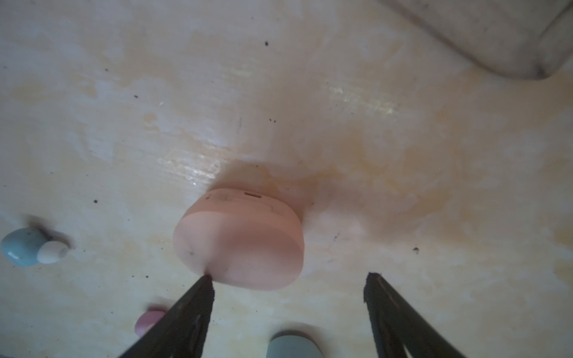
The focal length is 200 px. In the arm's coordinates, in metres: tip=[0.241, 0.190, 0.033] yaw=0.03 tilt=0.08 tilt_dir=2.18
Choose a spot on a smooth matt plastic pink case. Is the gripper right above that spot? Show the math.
Smooth matt plastic pink case: at (241, 244)
Going straight down, the gripper lands at: (289, 286)
Error right in the image ~ -0.021 m
Error up in the image ~ 0.024 m
Image right, in the arm's axes = (cos(yaw), sin(yaw)) = (cos(0.03), sin(0.03)) = (1.000, 0.030)
Image up, in the arm's axes = (-sin(yaw), cos(yaw)) = (-0.030, 1.000)
Move = error right * image right + error up * image up = -0.021 * (1.000, 0.030) + 0.024 * (-0.030, 1.000) = (-0.022, 0.023) m
Goal = tip + move = (0.241, 0.190) + (-0.022, 0.023) = (0.219, 0.213) m
Length of the move = sqrt((-0.022)**2 + 0.023**2) = 0.032 m
Lined up (within 0.02 m)? 0.032 >= 0.02, so no
